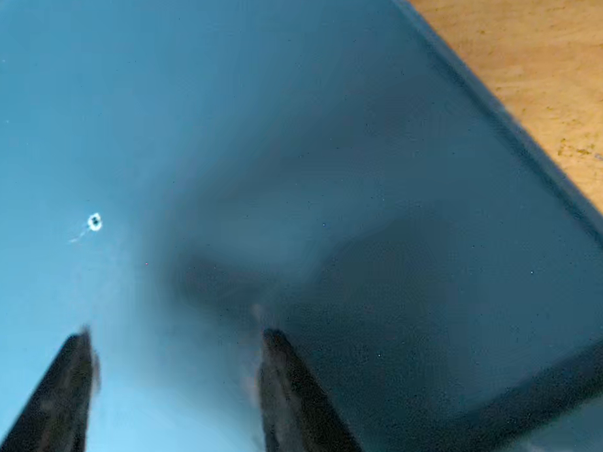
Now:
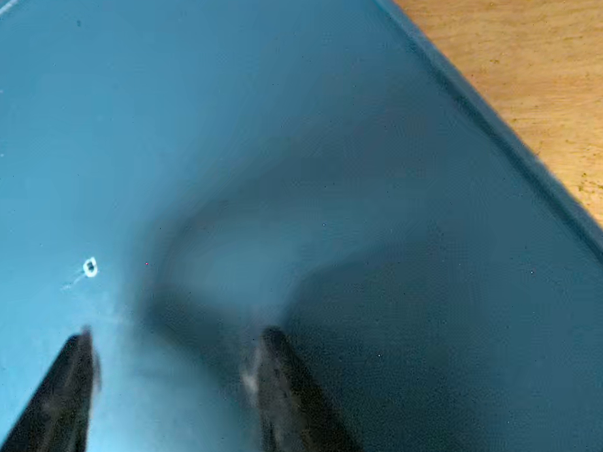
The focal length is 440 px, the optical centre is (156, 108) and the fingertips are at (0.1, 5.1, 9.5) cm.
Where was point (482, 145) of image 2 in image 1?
[468, 114]
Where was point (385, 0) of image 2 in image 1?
out of view
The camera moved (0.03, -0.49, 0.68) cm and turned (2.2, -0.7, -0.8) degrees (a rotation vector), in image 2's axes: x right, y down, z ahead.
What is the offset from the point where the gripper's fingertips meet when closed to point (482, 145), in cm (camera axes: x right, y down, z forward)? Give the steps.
Match in image 1: (468, 114)
Lens distortion: small, but non-square pixels can throw off triangulation
Depth ≈ 9.3 cm
Right of the camera = (x − centre x) × depth / focal length = (482 − 156) × 9.3 / 440 = 6.9 cm
Down from the camera = (y − centre y) × depth / focal length = (145 − 108) × 9.3 / 440 = 0.8 cm
From the fingertips = (right, down, depth) − fingertips = (6.9, 0.8, 9.3) − (0.1, 5.1, 9.5) = (6.8, -4.3, -0.2) cm
Between the fingers? no
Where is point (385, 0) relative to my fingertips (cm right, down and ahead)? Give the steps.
Match in image 1: out of view, so can't triangulate
Depth ≈ 10.4 cm
Right of the camera ≈ 5.4 cm
Down from the camera ≈ -2.4 cm
From the fingertips = (right, down, depth) − fingertips = (5.4, -2.4, 10.4) − (0.1, 5.1, 9.5) = (5.3, -7.5, 0.9) cm
Between the fingers? no
